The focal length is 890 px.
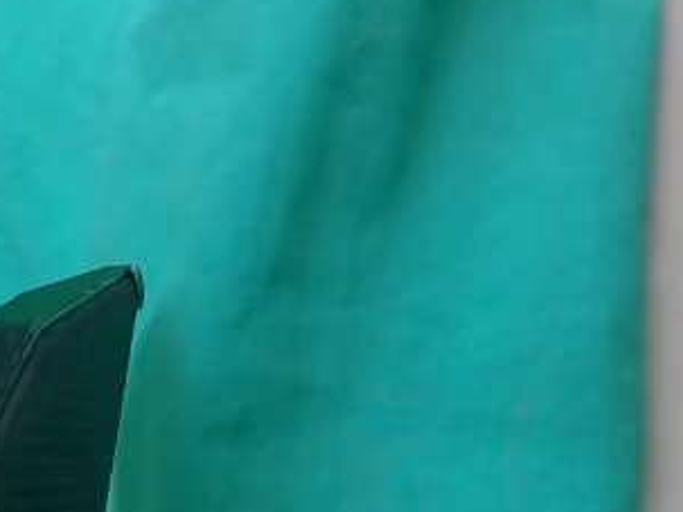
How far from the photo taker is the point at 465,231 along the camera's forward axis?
116 millimetres

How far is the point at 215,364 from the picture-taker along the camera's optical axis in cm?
10.2

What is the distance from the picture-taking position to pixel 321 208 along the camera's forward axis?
108 mm

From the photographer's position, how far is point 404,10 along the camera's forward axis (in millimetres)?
110

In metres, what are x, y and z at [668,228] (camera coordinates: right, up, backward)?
(0.045, 0.004, -0.120)

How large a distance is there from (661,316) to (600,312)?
11 millimetres

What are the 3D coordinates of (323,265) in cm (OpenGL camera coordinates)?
(-0.2, -0.1, -10.9)

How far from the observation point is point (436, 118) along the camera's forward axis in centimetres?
11.9

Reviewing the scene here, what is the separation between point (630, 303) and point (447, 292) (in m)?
0.023

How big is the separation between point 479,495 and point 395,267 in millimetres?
29

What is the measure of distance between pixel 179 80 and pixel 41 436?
2.10 inches

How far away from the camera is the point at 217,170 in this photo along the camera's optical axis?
0.104 m

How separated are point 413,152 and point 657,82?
0.040 m

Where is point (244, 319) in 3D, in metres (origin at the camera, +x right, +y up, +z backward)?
(-0.011, -0.007, -0.103)

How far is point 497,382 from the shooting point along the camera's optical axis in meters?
0.107

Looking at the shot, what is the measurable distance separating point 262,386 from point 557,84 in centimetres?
6.0

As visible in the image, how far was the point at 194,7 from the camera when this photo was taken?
0.367 ft

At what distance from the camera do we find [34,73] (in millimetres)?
127
